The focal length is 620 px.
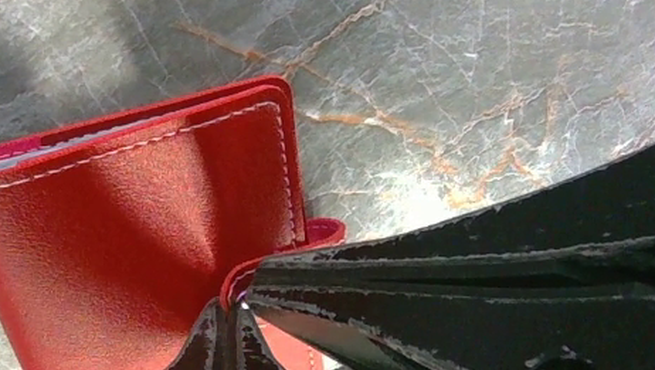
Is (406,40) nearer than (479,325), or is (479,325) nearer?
(479,325)

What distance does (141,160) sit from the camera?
12.7cm

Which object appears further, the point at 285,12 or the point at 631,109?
the point at 631,109

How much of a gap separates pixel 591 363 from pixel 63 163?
9.9cm

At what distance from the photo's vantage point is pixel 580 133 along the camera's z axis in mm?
207

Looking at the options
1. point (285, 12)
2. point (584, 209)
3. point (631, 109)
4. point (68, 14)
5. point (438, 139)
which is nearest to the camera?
point (584, 209)

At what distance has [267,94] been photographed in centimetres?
13.9

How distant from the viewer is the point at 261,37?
143mm

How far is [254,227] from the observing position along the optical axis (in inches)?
5.68

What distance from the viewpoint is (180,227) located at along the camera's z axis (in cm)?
13.5

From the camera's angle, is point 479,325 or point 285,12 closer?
point 479,325

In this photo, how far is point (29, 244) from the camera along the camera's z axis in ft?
0.397

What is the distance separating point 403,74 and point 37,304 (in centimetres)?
10.6

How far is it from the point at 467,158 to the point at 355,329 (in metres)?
0.092

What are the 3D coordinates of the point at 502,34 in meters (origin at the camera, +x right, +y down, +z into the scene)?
(0.045, -0.039, 0.176)

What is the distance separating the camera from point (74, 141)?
126 mm

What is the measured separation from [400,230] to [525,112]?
0.050m

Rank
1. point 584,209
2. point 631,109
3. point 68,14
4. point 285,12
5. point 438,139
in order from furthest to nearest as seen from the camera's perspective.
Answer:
1. point 631,109
2. point 438,139
3. point 285,12
4. point 68,14
5. point 584,209

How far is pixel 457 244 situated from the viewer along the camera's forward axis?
4.11 inches

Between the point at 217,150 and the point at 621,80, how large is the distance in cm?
13.6

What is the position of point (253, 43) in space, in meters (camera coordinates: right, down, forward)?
(-0.017, -0.032, 0.142)

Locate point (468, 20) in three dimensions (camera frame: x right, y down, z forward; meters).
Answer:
(0.035, -0.042, 0.169)

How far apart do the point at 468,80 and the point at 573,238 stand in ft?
0.310
